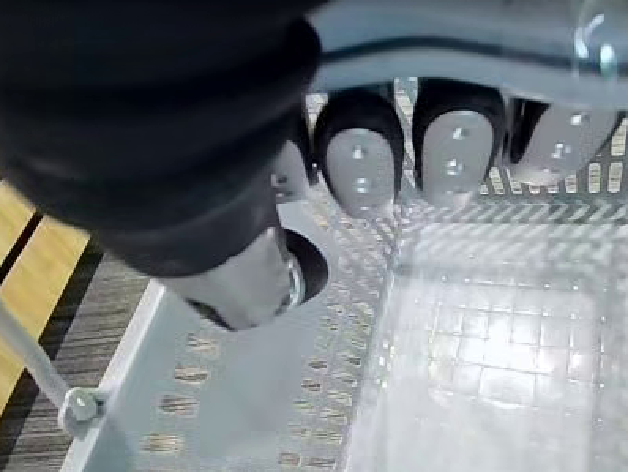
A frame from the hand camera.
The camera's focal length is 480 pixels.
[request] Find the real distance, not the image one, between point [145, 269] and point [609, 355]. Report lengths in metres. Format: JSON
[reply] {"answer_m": 0.320}
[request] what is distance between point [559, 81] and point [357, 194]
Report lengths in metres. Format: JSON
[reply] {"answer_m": 0.050}
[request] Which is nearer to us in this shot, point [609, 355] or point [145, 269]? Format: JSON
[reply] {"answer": "point [145, 269]"}
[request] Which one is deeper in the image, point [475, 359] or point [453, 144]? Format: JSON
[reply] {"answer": "point [475, 359]"}
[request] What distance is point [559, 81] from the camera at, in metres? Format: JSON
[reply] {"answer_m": 0.061}
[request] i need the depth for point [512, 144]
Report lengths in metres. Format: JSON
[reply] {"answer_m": 0.096}
